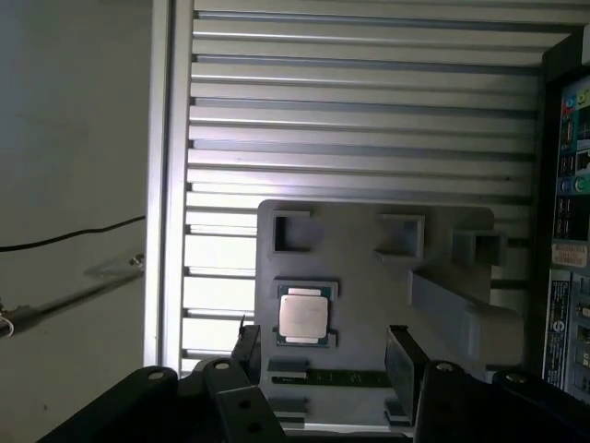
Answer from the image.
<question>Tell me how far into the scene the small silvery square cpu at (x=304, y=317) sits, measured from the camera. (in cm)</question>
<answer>32.2</answer>
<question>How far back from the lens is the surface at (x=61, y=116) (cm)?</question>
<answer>115.7</answer>
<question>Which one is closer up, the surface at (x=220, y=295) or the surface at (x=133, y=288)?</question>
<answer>surface at (x=220, y=295)</answer>
